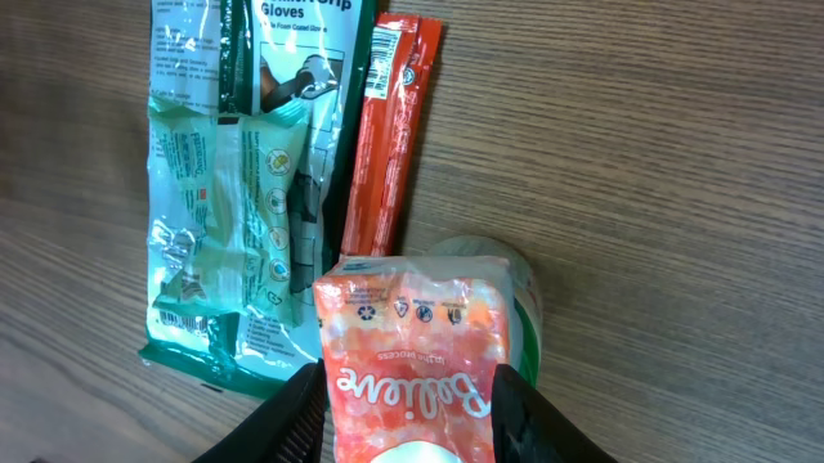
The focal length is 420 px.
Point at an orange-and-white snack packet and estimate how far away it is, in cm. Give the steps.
Location: (413, 310)
Edge pixels: (325, 360), (507, 360)
Size in the image = 507 − 325 = 182 px
True size ≈ 5.0 cm
Depth = focal length × true size ÷ size in the image = 420 × 5.0 ÷ 182 = 11.5 cm
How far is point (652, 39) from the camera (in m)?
0.171
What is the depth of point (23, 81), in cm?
29.0
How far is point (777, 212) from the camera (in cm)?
17.0
